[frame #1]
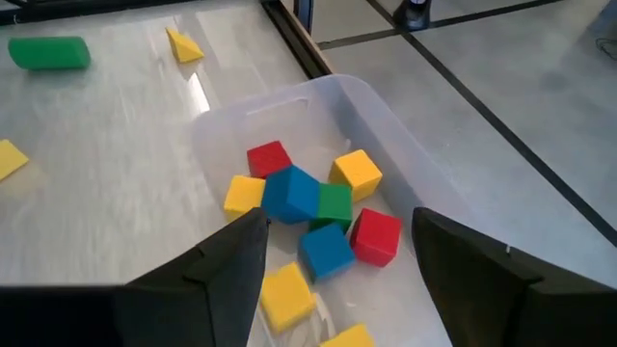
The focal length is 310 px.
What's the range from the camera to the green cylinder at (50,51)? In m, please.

0.326

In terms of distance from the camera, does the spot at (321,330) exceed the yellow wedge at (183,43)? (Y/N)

N

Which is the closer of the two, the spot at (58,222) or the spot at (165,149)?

spot at (58,222)

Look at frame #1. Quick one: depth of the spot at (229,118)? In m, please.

0.232

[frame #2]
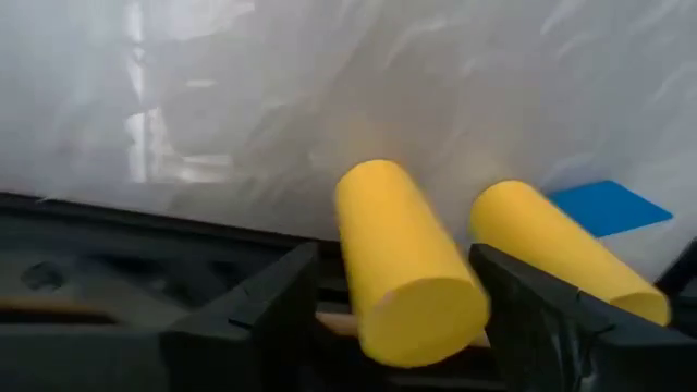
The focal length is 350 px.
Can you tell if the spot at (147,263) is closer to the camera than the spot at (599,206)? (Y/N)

Y

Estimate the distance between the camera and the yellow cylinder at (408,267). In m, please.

0.082

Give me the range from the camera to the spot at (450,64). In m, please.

0.113

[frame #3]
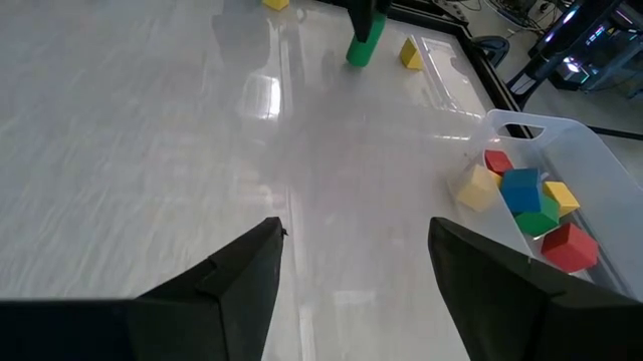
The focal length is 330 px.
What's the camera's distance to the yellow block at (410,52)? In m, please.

0.458

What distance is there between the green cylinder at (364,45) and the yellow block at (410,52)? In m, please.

0.092

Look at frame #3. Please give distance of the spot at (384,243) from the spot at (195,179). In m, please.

0.170

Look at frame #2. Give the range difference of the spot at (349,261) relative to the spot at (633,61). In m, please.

-0.021

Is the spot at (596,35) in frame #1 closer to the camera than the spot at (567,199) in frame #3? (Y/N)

N

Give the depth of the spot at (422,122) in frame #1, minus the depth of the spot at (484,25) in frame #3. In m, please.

-1.479

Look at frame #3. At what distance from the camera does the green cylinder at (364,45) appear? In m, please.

0.403

